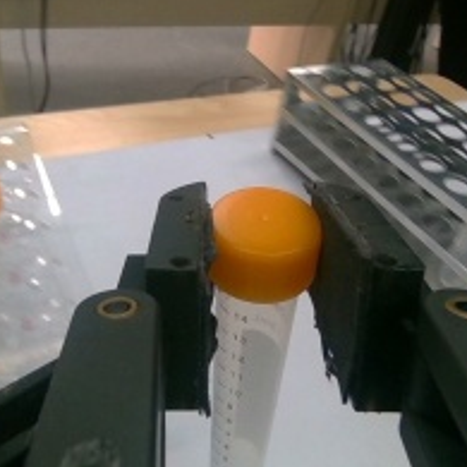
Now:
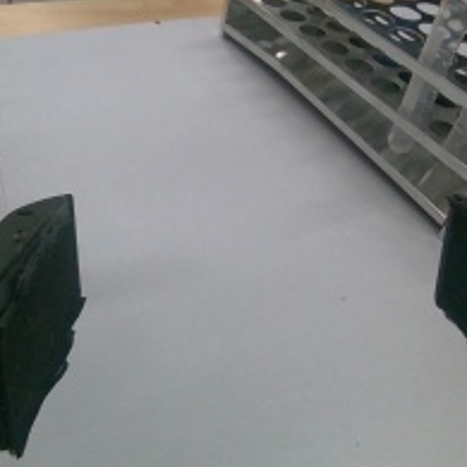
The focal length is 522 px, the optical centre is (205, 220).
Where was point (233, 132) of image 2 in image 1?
hidden
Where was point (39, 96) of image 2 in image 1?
[108, 221]
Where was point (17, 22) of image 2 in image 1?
[78, 132]
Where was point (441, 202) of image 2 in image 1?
out of view
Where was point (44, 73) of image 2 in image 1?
[110, 194]
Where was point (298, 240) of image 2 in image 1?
hidden
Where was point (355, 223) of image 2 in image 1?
hidden
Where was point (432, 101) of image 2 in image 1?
out of view
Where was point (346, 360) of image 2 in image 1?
out of view
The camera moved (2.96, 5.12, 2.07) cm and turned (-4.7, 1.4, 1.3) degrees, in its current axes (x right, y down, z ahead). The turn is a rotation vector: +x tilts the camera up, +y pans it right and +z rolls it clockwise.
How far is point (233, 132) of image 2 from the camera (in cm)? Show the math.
Match in image 1: hidden, so can't triangulate
Estimated depth ~ 32.4 cm
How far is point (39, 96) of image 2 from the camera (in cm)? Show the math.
Match in image 1: (108, 221)
Lens distortion: small
Without the rotation = (108, 221) rotated by (4.7, -1.4, -1.3) degrees = (94, 180)
Disparity in y = 180 - 96 = 84 px
Pixels from centre = 180 - 220 = -40 px
Depth = (focal length * move down - pixels from centre * move ahead) / disparity = (522 * 5.12 - (-40) * 2.07) / 84 = (2672.64 - (-82.8)) / 84 = 2755.44 / 84 = 32.8 cm
